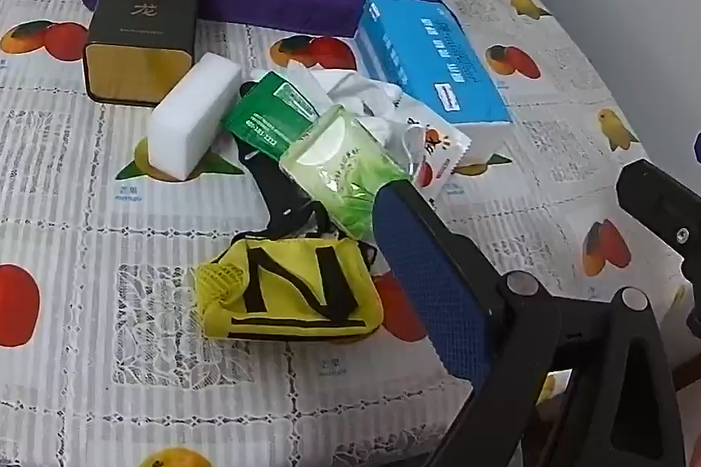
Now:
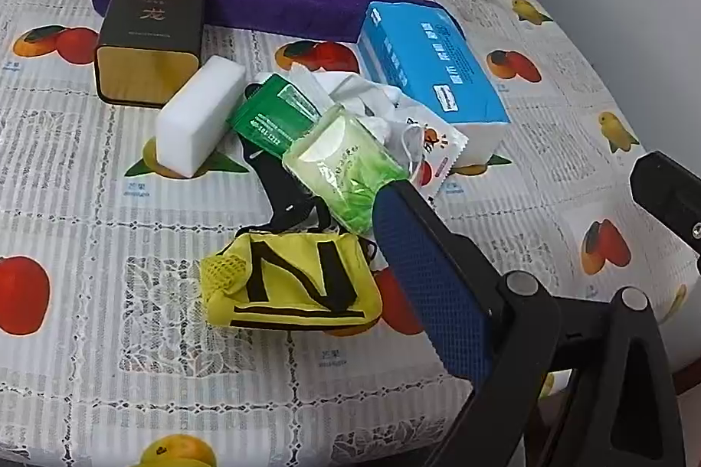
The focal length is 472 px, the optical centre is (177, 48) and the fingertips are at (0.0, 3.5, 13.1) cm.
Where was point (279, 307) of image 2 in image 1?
[277, 317]
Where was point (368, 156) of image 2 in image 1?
[369, 159]
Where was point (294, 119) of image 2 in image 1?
[292, 119]
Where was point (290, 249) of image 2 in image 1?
[288, 256]
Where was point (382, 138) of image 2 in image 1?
[383, 139]
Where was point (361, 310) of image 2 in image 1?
[361, 319]
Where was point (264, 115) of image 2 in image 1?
[260, 114]
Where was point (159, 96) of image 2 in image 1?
[152, 94]
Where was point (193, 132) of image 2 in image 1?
[186, 133]
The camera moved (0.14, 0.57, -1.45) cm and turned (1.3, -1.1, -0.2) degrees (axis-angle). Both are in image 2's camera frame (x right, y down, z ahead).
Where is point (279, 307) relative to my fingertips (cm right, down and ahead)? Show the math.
Match in image 1: (277, 317)
Lens distortion: too large to triangulate
Depth ~ 22.6 cm
Right of the camera ~ 5.6 cm
Down from the camera ~ 14.2 cm
Offset = (right, down, depth) - fingertips = (5.6, 14.2, 22.6) - (0.0, 3.5, 13.1) = (5.6, 10.7, 9.5) cm
Is that point where the fingertips would close? no
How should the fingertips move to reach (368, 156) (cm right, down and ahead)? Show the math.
Match in image 1: (369, 159)
Lens distortion: significant, but it mostly cancels in the depth
Without the rotation = (369, 159) rotated by (-1.3, 1.1, 0.2) degrees = (380, 172)
Shift in y = 172 - 156 = 16 px
Pixels from centre = 172 - 48 = 124 px
Depth = (focal length * move down - pixels from centre * move ahead) / shift = (472 * 0.57 - 124 * (-1.45)) / 16 = (269.04 - (-179.8)) / 16 = 448.84 / 16 = 28.1 cm
Right of the camera ~ 12.3 cm
Down from the camera ~ 7.0 cm
Offset = (right, down, depth) - fingertips = (12.3, 7.0, 28.1) - (0.0, 3.5, 13.1) = (12.3, 3.5, 15.0) cm
Is that point where the fingertips would close? no
